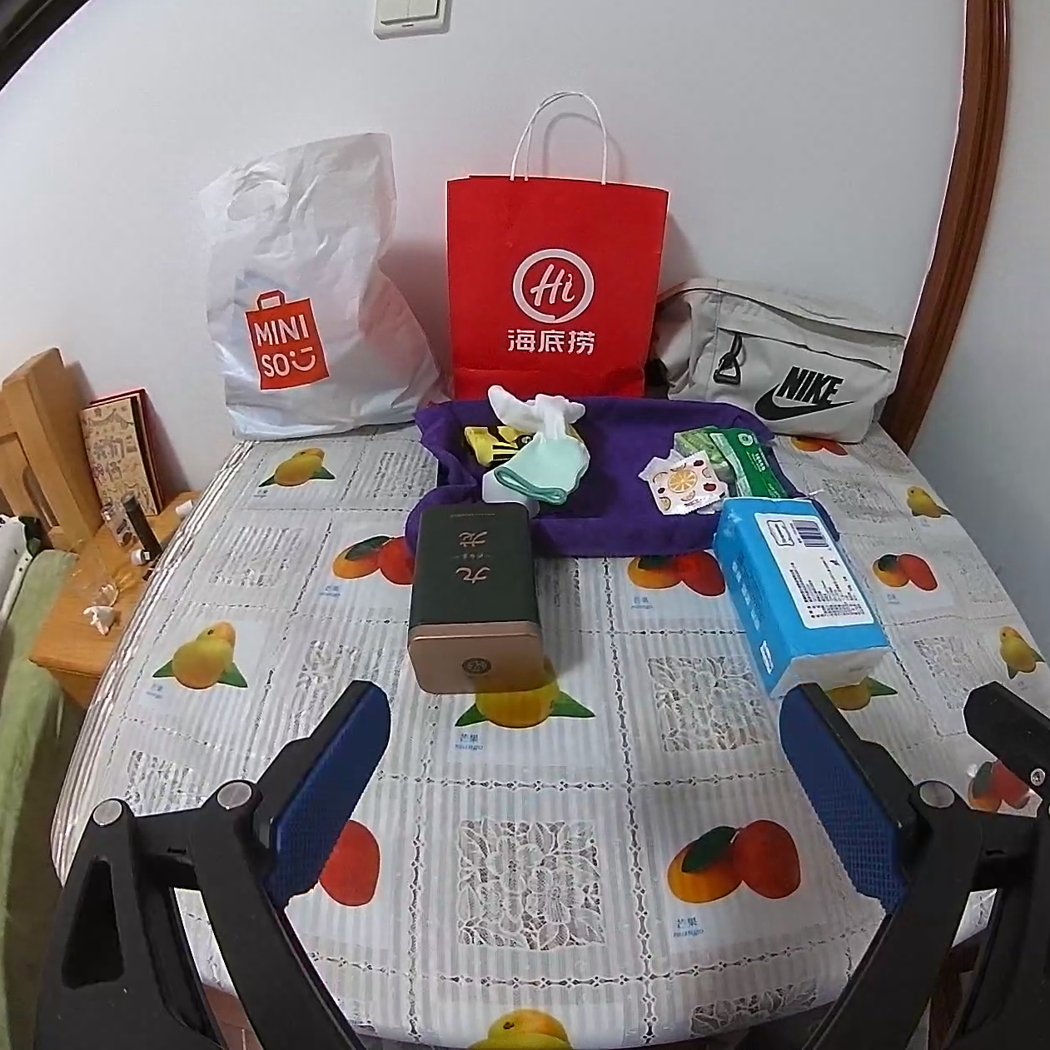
**Question:** distance between the small fruit-print packet at (681, 487) and the purple towel at (627, 500)?
**Answer:** 54 mm

**Question:** Teleop here, how wide is the dark green tin so I can set the jaws?
**Answer:** 77 mm

**Question:** Depth-wise, the table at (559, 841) or the grey Nike pouch: which comes first?
**Answer:** The table

**Question:** Compare the depth of the red paper bag at (557, 284) and the blue tissue pack at (798, 599). Which is farther?
**Answer:** The red paper bag

